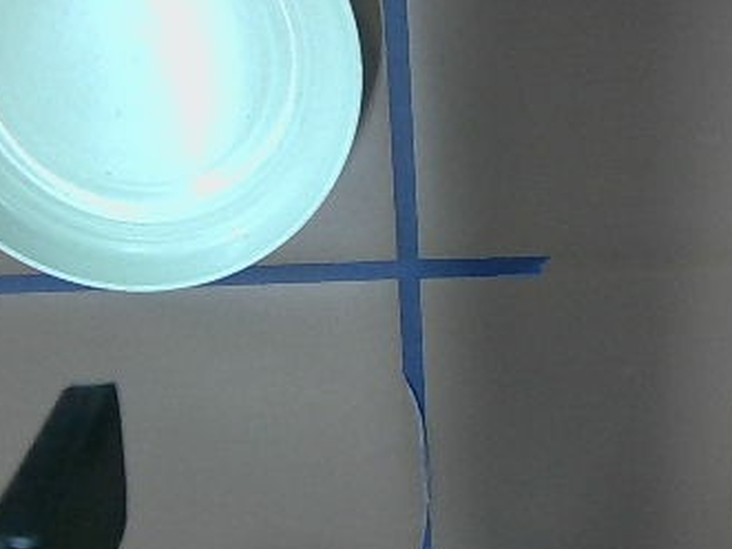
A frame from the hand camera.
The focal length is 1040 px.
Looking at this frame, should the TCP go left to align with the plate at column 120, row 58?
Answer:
yes
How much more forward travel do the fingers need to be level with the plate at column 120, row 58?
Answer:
28.0 cm
